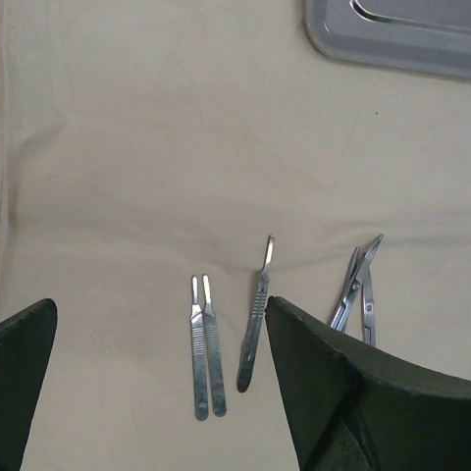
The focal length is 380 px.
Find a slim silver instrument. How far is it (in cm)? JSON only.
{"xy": [249, 348], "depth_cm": 31.4}
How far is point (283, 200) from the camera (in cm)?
29.9
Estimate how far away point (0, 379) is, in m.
0.100
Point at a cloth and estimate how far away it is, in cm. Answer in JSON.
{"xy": [169, 132], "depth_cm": 27.7}
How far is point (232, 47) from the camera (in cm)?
27.4
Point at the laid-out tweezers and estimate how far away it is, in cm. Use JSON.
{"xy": [203, 323], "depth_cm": 30.6}
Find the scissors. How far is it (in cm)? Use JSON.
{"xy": [358, 280], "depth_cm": 32.0}
